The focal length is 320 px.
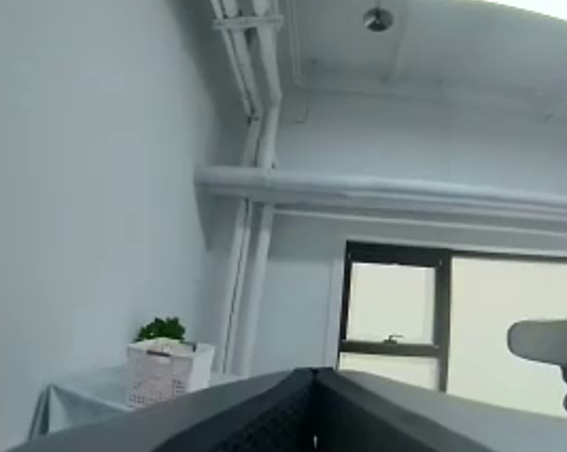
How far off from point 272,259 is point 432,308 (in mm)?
1464

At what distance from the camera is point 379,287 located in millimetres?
2691

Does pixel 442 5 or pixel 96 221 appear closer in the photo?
pixel 96 221

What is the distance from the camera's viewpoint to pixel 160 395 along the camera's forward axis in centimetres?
101.7

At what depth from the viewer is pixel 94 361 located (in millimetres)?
1319

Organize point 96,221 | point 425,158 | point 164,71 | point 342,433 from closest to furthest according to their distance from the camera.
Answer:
point 342,433 < point 96,221 < point 164,71 < point 425,158

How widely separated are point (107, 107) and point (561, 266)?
152.23 inches

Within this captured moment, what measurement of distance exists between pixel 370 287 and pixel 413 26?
86.99 inches

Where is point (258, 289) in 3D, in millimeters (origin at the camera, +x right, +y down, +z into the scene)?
(-189, 469, 2331)

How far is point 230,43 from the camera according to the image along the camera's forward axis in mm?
1858

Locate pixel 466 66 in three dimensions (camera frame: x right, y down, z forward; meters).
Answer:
(1.605, -1.419, 2.381)

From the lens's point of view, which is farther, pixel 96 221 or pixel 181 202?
pixel 181 202

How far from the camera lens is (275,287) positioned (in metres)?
2.495

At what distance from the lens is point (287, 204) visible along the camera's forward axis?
2.632 m

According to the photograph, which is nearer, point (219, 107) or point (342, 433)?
point (342, 433)

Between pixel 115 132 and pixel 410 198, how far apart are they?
72.46 inches

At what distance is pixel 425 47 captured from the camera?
2.300 metres

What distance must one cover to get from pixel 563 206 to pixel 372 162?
154.5cm

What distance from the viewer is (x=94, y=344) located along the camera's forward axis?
1.326 meters

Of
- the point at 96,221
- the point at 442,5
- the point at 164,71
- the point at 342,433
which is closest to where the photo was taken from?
the point at 342,433

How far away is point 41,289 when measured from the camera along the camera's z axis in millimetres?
1028

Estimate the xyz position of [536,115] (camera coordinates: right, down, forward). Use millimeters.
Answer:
(2472, -1082, 2494)

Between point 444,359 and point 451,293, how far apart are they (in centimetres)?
57.6
